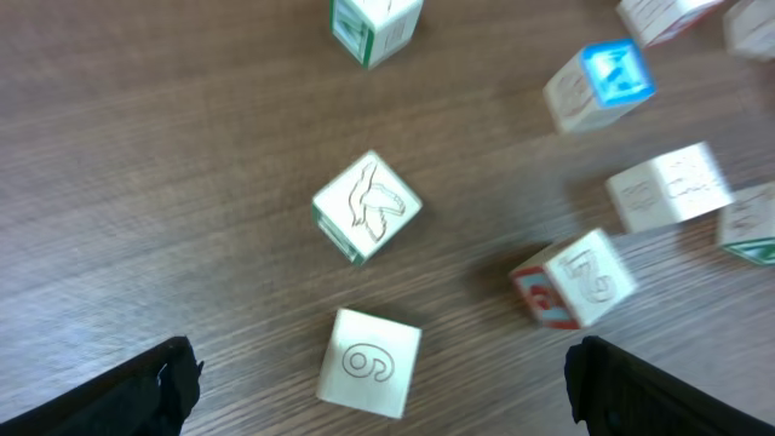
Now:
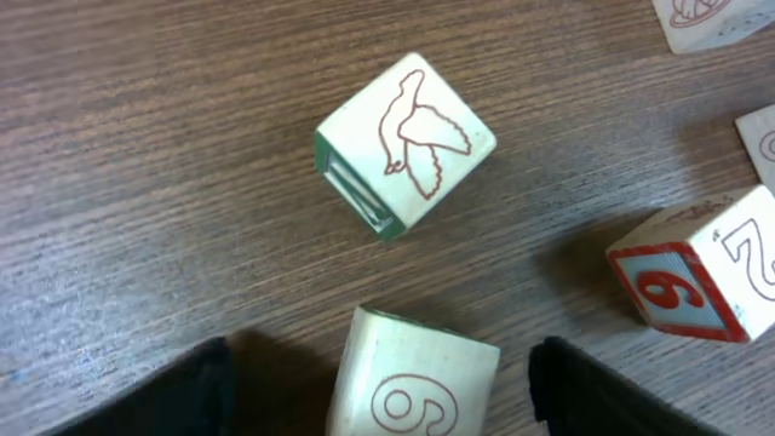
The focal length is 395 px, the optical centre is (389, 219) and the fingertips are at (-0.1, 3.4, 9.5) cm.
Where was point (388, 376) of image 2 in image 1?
[352, 345]
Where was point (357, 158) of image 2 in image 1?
[336, 216]
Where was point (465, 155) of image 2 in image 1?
[401, 213]
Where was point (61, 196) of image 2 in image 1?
[150, 238]
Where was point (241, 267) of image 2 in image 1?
[264, 284]
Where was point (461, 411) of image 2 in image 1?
[396, 365]
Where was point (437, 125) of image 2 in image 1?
[384, 195]
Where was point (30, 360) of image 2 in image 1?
[134, 341]
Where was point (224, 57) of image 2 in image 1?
[253, 146]
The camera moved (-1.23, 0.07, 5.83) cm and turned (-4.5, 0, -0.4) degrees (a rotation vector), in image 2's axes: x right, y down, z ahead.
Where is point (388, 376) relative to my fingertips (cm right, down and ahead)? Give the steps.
Same point in image 1: (352, 345)
Lens distortion: small
Without the rotation = (352, 345) rotated by (4.5, 0, 0.4) degrees = (352, 311)
Disparity in y = 311 - 376 = -65 px
Pixels from centre = 311 - 219 = 92 px
Depth = (focal length · move down - pixels from centre · move ahead) / disparity = (395 · 0.07 - 92 · 5.83) / (-65) = (27.65 - 536.36) / (-65) = -508.71 / (-65) = 7.8 cm
Right of the camera = (x - centre x) · depth / focal length = (388 - 389) · 7.8 / 395 = 0.0 cm
Down from the camera = (y - centre y) · depth / focal length = (376 - 219) · 7.8 / 395 = 3.1 cm
From the fingertips = (right, down, depth) - fingertips = (0.0, 3.1, 7.8) - (-0.1, 3.4, 9.5) = (0.1, -0.3, -1.7) cm
Between the fingers? yes
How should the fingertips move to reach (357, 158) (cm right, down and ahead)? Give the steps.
Same point in image 1: (336, 216)
Lens distortion: small
Without the rotation = (336, 216) rotated by (4.5, 0, 0.4) degrees = (336, 185)
Disparity in y = 185 - 158 = 27 px
Pixels from centre = 185 - 219 = -34 px
Depth = (focal length · move down - pixels from centre · move ahead) / disparity = (395 · 0.07 - (-34) · 5.83) / 27 = (27.65 - (-198.22)) / 27 = 225.87 / 27 = 8.4 cm
Right of the camera = (x - centre x) · depth / focal length = (357 - 389) · 8.4 / 395 = -0.7 cm
Down from the camera = (y - centre y) · depth / focal length = (158 - 219) · 8.4 / 395 = -1.3 cm
From the fingertips = (right, down, depth) - fingertips = (-0.7, -1.3, 8.4) - (-0.1, 3.4, 9.5) = (-0.6, -4.7, -1.1) cm
Between the fingers? no
